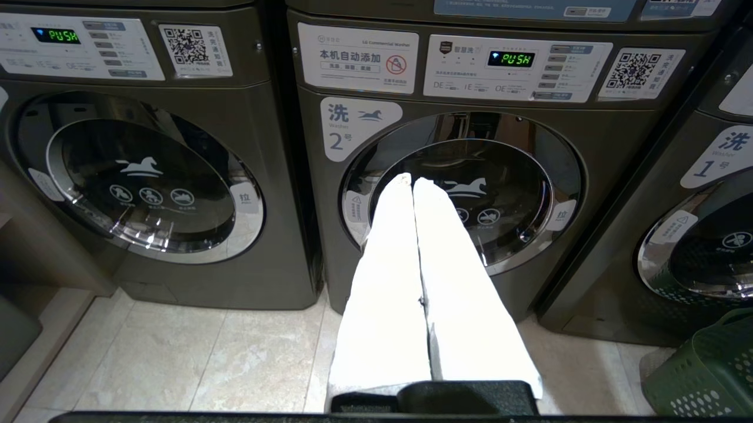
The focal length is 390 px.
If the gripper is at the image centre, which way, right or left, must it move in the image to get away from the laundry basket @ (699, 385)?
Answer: left
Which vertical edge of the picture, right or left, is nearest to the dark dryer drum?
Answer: left
